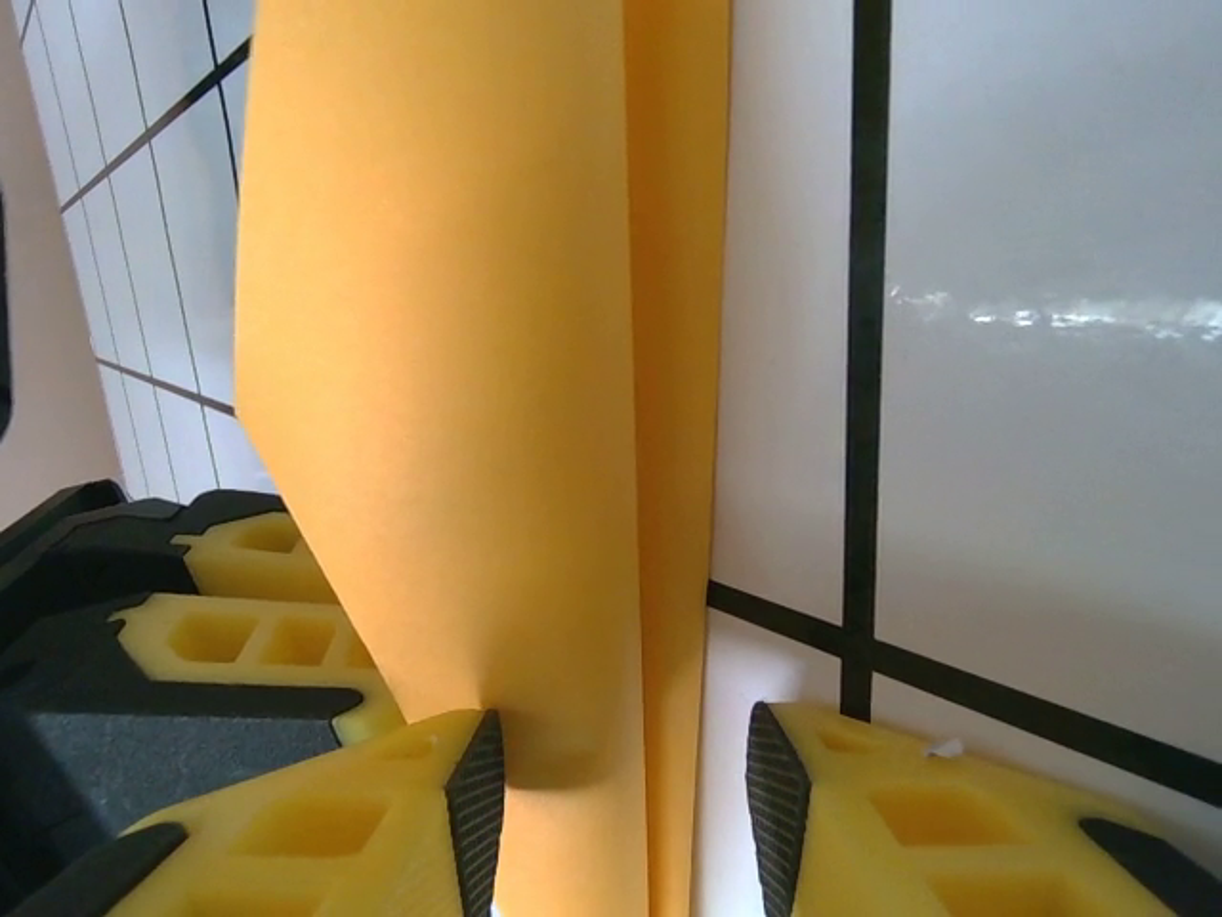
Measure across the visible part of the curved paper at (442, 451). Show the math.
Physical size ≈ 5.8 cm
Edges: (255, 444), (715, 462)
Size in pixels = √((715 − 255)² + (462 − 444)²) = 460 px
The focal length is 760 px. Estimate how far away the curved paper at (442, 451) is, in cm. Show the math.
Distance = focal length × physical size ÷ size in pixels = 760 × 5.8 ÷ 460 = 9.6 cm
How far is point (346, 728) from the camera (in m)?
0.090
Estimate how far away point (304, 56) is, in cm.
8.0
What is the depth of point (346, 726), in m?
0.090
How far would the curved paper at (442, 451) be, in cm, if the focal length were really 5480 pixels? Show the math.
Distance = focal length × physical size ÷ size in pixels = 5480 × 5.8 ÷ 460 = 69.1 cm
